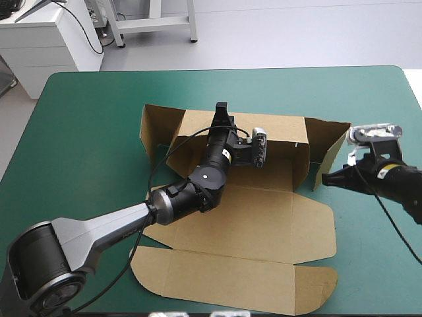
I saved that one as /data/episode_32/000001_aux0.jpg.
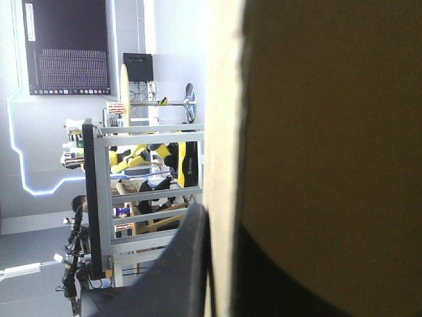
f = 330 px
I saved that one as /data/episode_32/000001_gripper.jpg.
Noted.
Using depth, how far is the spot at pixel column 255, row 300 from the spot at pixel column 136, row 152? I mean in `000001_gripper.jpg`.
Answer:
3.51m
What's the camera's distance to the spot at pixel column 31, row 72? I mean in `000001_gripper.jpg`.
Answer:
5.27m
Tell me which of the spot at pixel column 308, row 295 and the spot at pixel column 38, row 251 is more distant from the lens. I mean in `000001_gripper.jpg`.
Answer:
The spot at pixel column 38, row 251
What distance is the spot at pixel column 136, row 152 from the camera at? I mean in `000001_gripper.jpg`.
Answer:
3.48m
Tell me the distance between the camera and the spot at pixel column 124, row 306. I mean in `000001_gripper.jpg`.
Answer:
0.06m
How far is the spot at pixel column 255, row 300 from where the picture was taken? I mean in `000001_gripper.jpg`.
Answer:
0.06m
